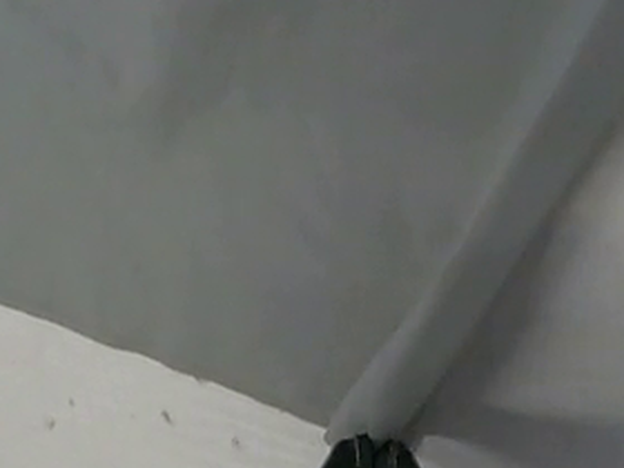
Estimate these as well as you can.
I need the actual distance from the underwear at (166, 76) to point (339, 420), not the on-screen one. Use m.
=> 0.073 m
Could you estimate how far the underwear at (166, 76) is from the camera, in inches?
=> 6.6 in
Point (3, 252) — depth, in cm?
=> 20.3 cm
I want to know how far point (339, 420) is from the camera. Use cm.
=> 17.0 cm
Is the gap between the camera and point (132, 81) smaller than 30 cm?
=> yes
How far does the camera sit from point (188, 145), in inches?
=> 6.6 in
